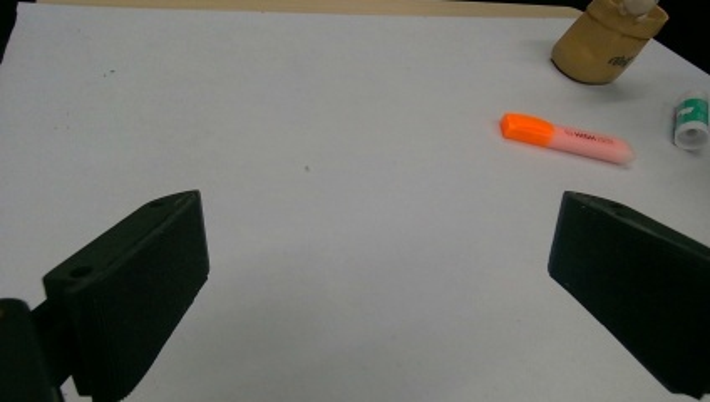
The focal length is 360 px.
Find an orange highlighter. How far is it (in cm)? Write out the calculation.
Position in the image: (526, 129)
Edges: (500, 122), (634, 154)
Size in the image = sqrt((634 - 500)^2 + (154 - 122)^2) = 138 px
Physical size ≈ 12.3 cm
Distance from the camera = focal length * physical size / size in the image = 360 * 12.3 / 138 = 32.1 cm
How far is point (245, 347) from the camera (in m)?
0.17
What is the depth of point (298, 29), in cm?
36.7
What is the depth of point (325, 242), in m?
0.21
